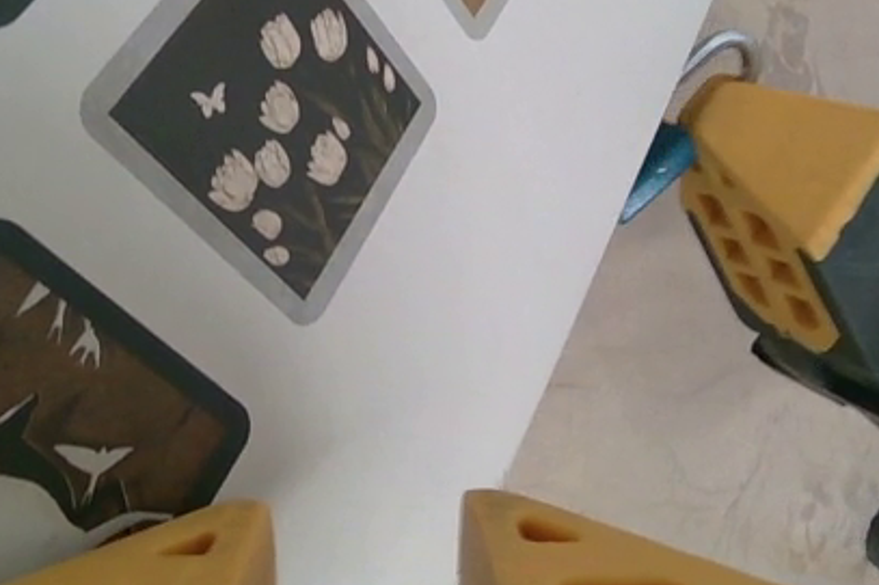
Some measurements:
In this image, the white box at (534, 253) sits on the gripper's right.
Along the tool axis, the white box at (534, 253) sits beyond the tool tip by 5 centimetres.
